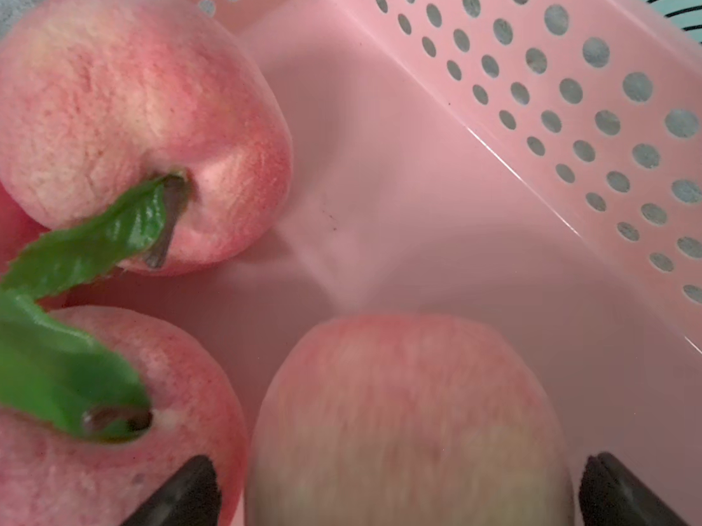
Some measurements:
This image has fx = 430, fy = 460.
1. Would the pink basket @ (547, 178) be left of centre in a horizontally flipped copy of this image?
Yes
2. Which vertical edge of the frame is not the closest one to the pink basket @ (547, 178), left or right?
Left
